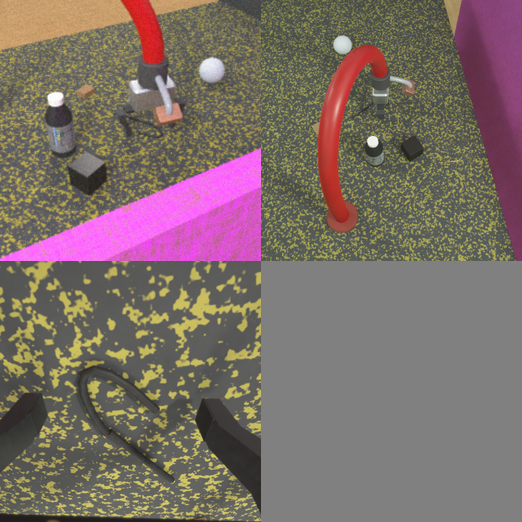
[INFO] camera-to-surface at (257, 342) distance: 109 mm
[INFO] larger camera distance the surface at (84, 264) or the surface at (96, 431): the surface at (96, 431)
[INFO] estimated depth of the surface at (117, 502): 215 mm
[INFO] the surface at (185, 292) depth estimate: 92 mm
[INFO] Euclidean the surface at (84, 264)–the surface at (185, 292): 48 mm
